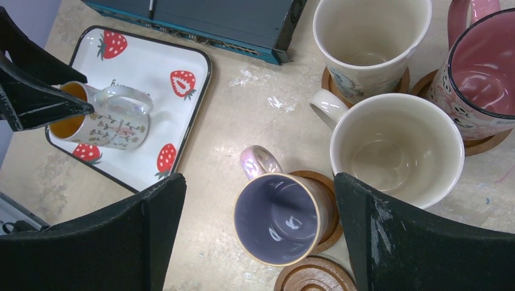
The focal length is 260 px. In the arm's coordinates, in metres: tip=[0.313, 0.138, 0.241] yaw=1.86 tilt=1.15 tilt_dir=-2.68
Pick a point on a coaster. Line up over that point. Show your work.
Coaster: pixel (476, 147)
Spot straight below the gripper: (300, 189)
Gap right in the image ≈ 0.175 m
Gap up in the image ≈ 0.049 m
Image right, in the arm's axes = (cos(yaw), sin(yaw)) = (cos(1.86), sin(1.86)) = (-0.285, 0.958)
Image up, in the arm's axes = (-sin(yaw), cos(yaw)) = (-0.958, -0.285)
Move = gap right × image right + gap up × image up = 0.175 × (-0.285, 0.958) + 0.049 × (-0.958, -0.285) = (-0.097, 0.154) m
New position = tip + move = (0.313, 0.138) + (-0.097, 0.154) = (0.216, 0.292) m
Length of the move = √((-0.097)² + 0.154²) = 0.182 m
Lined up to begin with (within 0.02 m)? 0.182 ≥ 0.02, so no
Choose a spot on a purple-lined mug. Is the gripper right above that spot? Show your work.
Purple-lined mug: pixel (283, 208)
Spot straight below the gripper: (300, 189)
Gap right in the image ≈ -0.051 m
Gap up in the image ≈ -0.017 m
Image right, in the arm's axes = (cos(yaw), sin(yaw)) = (cos(1.86), sin(1.86)) = (-0.285, 0.958)
Image up, in the arm's axes = (-sin(yaw), cos(yaw)) = (-0.958, -0.285)
Move = gap right × image right + gap up × image up = -0.051 × (-0.285, 0.958) + (-0.017) × (-0.958, -0.285) = (0.031, -0.044) m
New position = tip + move = (0.313, 0.138) + (0.031, -0.044) = (0.344, 0.094) m
Length of the move = √(0.031² + (-0.044)²) = 0.054 m
Lined up (within 0.02 m)? 0.054 ≥ 0.02, so no
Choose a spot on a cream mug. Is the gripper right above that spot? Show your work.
Cream mug: pixel (113, 127)
Spot straight below the gripper: (300, 189)
Gap right in the image ≈ -0.303 m
Gap up in the image ≈ 0.106 m
Image right, in the arm's axes = (cos(yaw), sin(yaw)) = (cos(1.86), sin(1.86)) = (-0.285, 0.958)
Image up, in the arm's axes = (-sin(yaw), cos(yaw)) = (-0.958, -0.285)
Move = gap right × image right + gap up × image up = -0.303 × (-0.285, 0.958) + 0.106 × (-0.958, -0.285) = (-0.015, -0.320) m
New position = tip + move = (0.313, 0.138) + (-0.015, -0.320) = (0.298, -0.182) m
Length of the move = √((-0.015)² + (-0.320)²) = 0.320 m
Lined up (within 0.02 m)? 0.320 ≥ 0.02, so no
